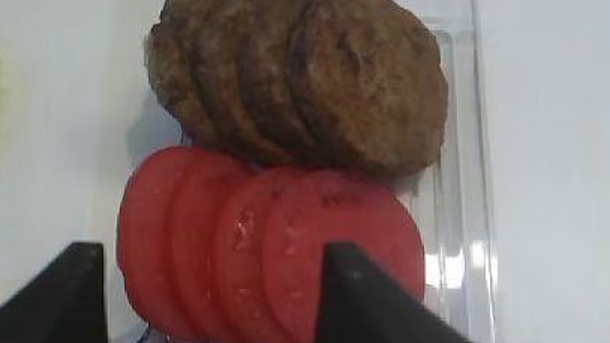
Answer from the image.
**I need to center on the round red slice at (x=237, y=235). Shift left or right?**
Right.

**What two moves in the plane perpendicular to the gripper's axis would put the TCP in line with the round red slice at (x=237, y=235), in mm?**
11 millimeters to the right; 81 millimeters down.

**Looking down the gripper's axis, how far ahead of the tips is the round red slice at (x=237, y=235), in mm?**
Approximately 169 millimeters.

